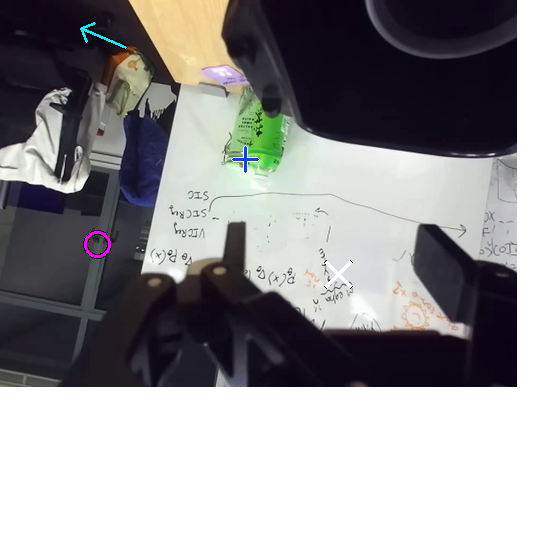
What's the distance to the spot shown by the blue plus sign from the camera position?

0.77 meters from the camera.

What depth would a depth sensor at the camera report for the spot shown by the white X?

0.84 meters, roughly.

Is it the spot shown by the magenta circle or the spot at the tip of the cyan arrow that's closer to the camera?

It's the spot at the tip of the cyan arrow.

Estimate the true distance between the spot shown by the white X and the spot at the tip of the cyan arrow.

The distance is about 2.30 meters.

